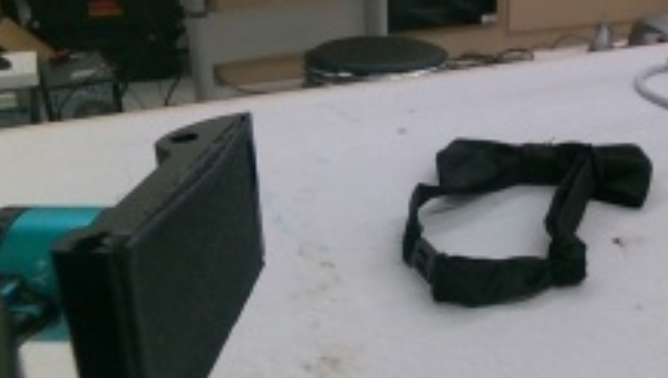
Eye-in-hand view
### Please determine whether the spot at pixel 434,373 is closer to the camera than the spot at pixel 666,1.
yes

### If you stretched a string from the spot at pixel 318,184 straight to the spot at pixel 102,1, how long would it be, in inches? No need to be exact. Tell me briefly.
98 inches

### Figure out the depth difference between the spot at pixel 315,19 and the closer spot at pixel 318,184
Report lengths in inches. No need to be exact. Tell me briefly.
Approximately 65 inches.

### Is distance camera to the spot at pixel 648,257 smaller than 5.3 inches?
no

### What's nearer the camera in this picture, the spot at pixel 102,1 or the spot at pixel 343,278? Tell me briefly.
The spot at pixel 343,278 is the nearer one.

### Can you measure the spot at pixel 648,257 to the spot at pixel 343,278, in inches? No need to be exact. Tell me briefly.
It comes to 5 inches.

